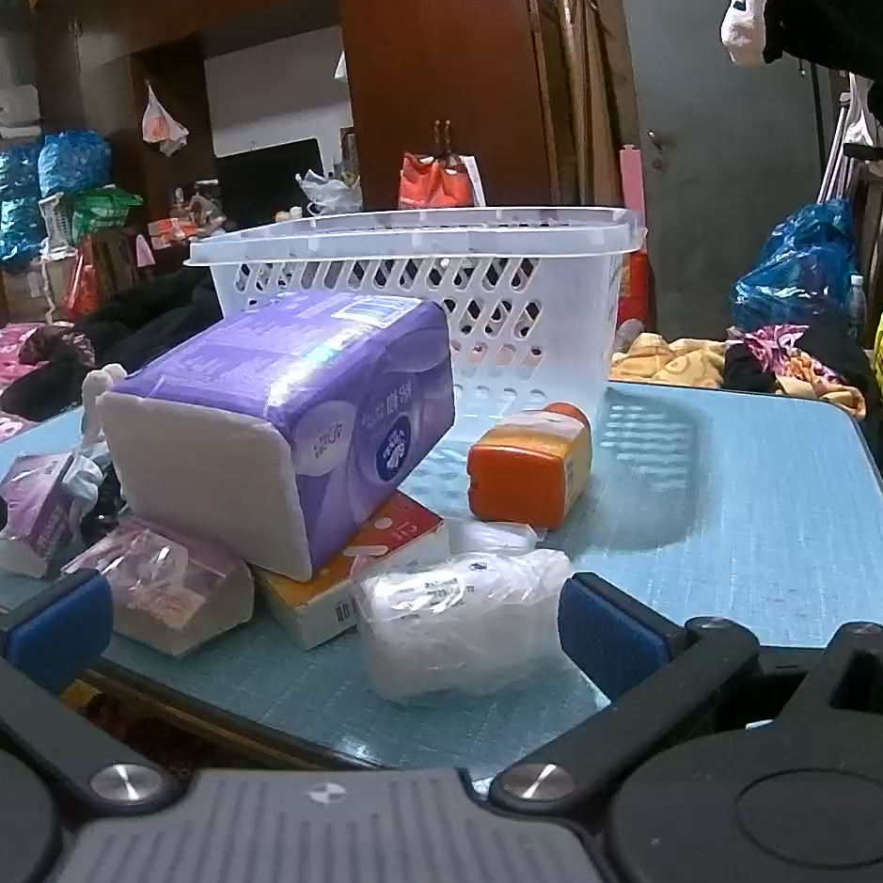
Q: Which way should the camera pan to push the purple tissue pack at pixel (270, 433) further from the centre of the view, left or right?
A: right
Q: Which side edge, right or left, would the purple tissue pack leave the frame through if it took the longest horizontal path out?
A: right
